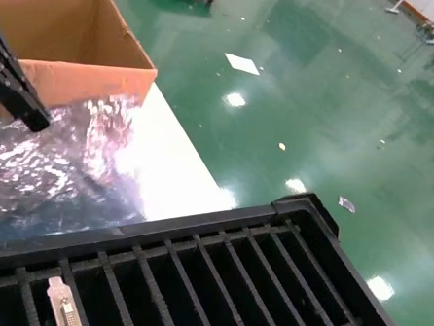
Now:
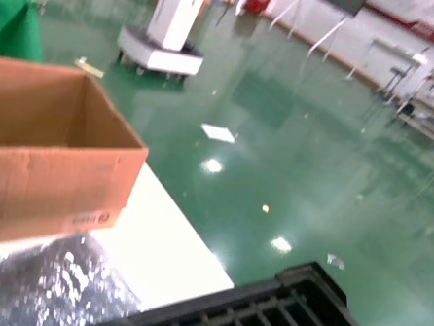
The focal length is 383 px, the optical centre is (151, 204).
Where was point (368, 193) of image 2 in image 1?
[394, 138]
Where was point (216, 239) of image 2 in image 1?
[227, 174]
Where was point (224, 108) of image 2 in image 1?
[252, 37]
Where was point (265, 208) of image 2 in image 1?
[281, 146]
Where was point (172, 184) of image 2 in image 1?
[189, 115]
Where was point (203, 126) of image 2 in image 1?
[228, 55]
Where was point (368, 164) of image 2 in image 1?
[399, 108]
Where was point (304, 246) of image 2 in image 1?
[318, 188]
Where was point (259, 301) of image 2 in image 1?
[252, 226]
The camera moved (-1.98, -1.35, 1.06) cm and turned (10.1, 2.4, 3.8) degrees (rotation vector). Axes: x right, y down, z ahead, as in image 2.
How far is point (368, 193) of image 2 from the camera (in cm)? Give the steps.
In image 1: (394, 138)
Lens distortion: small
Corrected for the turn = (394, 138) rotated by (-10.1, -2.4, -3.8) degrees = (366, 192)
Parallax in x = 366 - 368 = -2 px, too small to triangulate
Depth ≈ 325.5 cm
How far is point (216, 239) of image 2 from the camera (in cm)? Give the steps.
In image 1: (227, 174)
Lens distortion: small
Corrected for the turn = (227, 174) rotated by (-10.1, -2.4, -3.8) degrees = (211, 237)
Parallax in x = 211 - 216 = -5 px, too small to triangulate
Depth ≈ 198.1 cm
